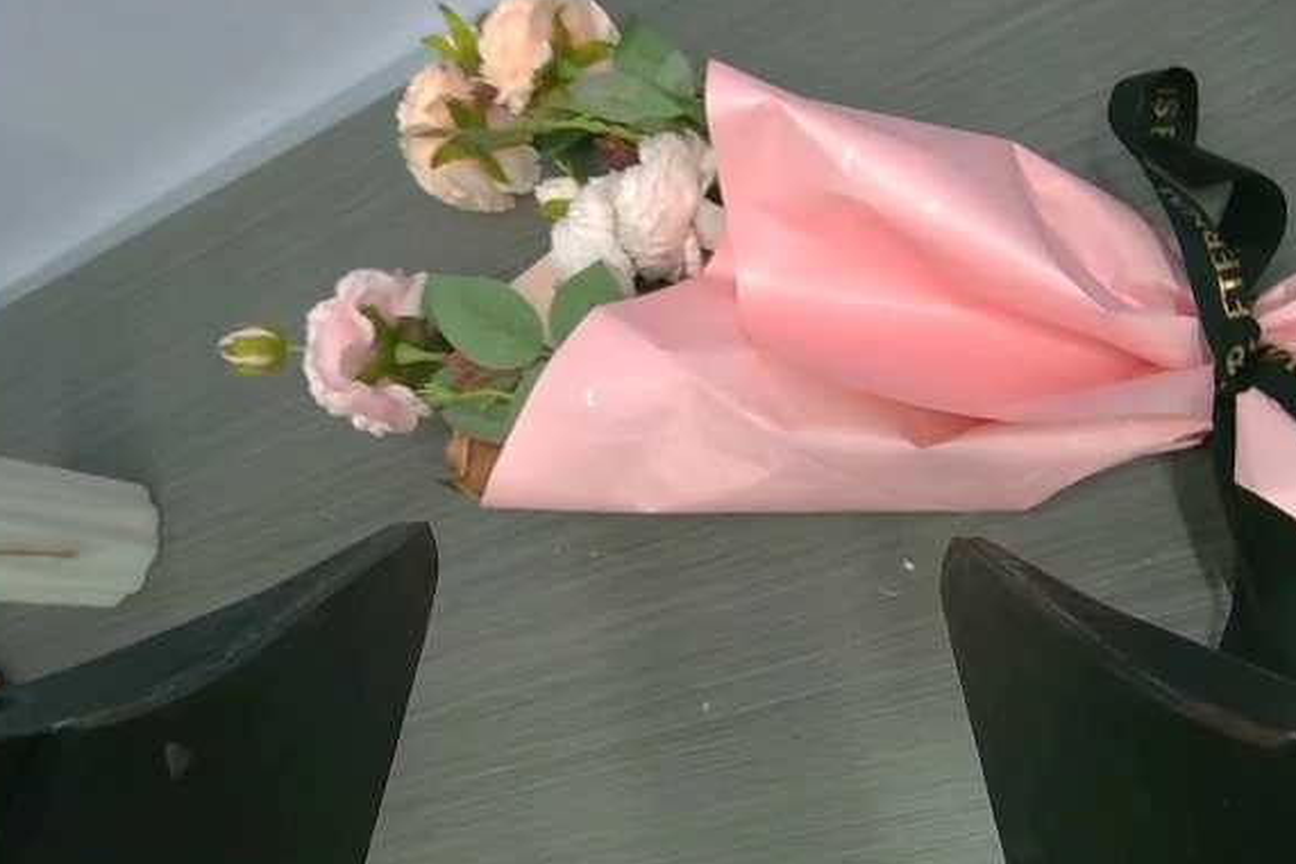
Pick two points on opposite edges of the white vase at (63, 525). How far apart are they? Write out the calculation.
Physical span ≈ 8.1 cm
Edges: (60, 605), (66, 469)
Apparent span = sqrt((66 - 60)^2 + (605 - 469)^2) = 136 px
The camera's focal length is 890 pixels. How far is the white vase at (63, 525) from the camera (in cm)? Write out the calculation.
Depth = focal length * physical span / apparent span = 890 * 8.1 / 136 = 53.0 cm
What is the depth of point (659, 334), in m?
0.349
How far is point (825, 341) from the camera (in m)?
0.336
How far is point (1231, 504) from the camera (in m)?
0.303
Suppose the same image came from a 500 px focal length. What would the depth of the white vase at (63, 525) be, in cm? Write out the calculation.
Depth = focal length * physical span / apparent span = 500 * 8.1 / 136 = 29.8 cm
